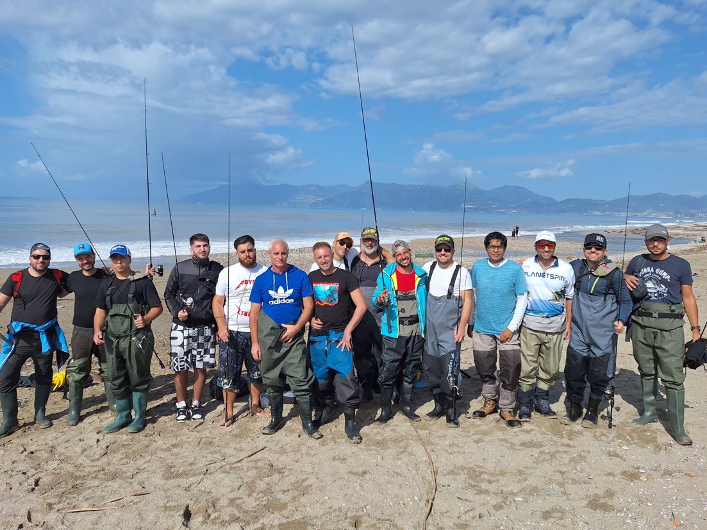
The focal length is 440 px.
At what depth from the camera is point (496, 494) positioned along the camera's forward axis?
3515mm

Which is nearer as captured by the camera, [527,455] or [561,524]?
[561,524]

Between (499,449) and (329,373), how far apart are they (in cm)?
180

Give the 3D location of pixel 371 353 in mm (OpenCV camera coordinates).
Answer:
(206, 1020, 5009)

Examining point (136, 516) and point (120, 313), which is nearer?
point (136, 516)

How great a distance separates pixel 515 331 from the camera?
14.7 ft

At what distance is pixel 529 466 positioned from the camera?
391 centimetres

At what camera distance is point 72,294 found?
1167 centimetres

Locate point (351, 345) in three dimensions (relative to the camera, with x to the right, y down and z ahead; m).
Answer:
(-0.02, 0.89, 4.80)

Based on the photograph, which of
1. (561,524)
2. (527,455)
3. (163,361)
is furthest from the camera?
(163,361)

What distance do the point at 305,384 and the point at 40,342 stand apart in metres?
2.82

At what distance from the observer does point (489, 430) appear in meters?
4.57

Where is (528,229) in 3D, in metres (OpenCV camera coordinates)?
(21.97, -4.41, 54.84)

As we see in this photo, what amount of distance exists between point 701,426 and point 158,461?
5.48m

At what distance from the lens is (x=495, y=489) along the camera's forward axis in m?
3.57

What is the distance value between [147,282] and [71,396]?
1.56 m

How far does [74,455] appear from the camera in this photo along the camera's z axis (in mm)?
4087

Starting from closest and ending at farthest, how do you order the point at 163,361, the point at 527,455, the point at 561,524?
the point at 561,524 < the point at 527,455 < the point at 163,361

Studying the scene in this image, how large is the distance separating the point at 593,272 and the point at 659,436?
5.77ft

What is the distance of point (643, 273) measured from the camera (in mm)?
4384

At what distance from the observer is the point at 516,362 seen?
14.9 ft

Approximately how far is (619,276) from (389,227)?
4739 cm

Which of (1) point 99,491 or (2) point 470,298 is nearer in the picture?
(1) point 99,491
